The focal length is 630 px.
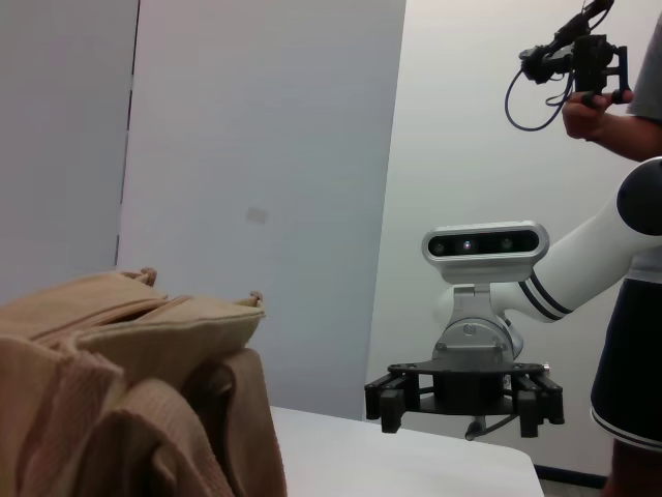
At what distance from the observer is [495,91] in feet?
7.264

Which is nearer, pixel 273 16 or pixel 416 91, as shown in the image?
pixel 273 16

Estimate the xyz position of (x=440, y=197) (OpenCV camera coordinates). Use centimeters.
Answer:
(42.1, -19.6, 228.7)

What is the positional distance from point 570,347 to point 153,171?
6.095 ft

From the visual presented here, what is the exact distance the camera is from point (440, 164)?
2.281 metres

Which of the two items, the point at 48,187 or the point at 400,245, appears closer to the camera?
the point at 48,187

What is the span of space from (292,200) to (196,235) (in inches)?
6.56

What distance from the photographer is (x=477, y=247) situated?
0.564 meters

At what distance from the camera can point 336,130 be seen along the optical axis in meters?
1.048

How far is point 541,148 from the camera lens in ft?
7.217

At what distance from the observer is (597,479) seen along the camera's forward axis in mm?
2388

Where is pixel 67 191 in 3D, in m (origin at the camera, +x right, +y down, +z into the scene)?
(-0.359, -0.084, 0.891)

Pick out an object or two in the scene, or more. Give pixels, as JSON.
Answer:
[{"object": "person", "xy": [631, 312]}]

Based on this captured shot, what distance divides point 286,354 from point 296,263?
15.4 centimetres

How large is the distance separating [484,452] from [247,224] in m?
0.499

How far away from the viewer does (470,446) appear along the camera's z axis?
82.9cm

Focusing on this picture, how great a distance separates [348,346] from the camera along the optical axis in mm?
1077

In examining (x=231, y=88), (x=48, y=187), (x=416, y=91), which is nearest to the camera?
(x=48, y=187)
